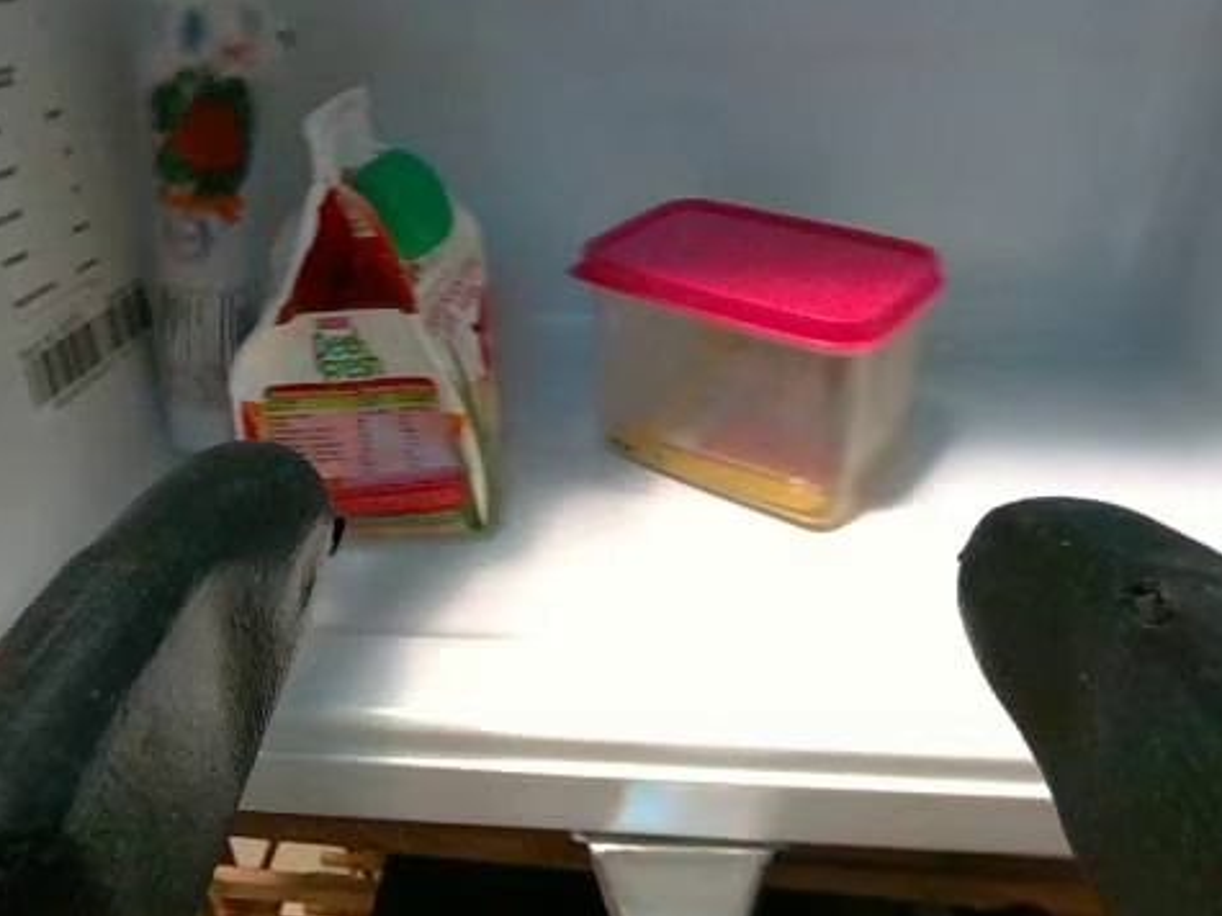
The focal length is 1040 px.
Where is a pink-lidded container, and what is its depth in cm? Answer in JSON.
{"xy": [755, 353], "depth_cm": 27.6}
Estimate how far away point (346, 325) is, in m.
0.273
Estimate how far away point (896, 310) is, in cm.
26.6
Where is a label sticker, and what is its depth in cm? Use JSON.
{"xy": [9, 163], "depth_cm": 26.0}
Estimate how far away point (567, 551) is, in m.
0.293
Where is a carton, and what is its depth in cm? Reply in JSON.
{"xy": [371, 382], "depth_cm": 27.8}
